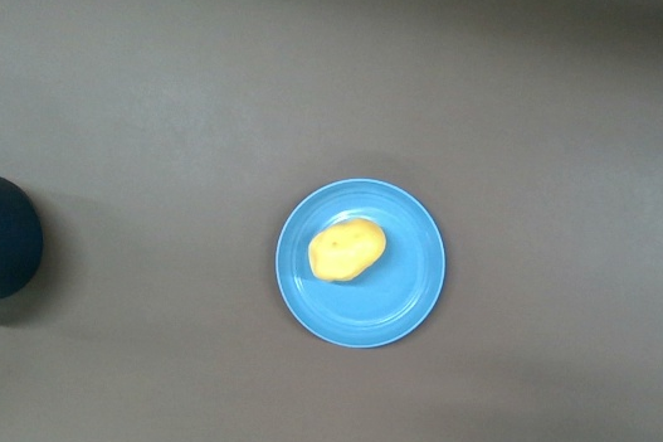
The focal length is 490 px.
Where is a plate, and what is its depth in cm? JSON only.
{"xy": [369, 311], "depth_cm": 59.7}
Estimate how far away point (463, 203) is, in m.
0.584
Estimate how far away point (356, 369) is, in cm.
61.5
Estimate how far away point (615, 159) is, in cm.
57.2
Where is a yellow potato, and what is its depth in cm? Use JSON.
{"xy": [346, 248], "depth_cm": 54.2}
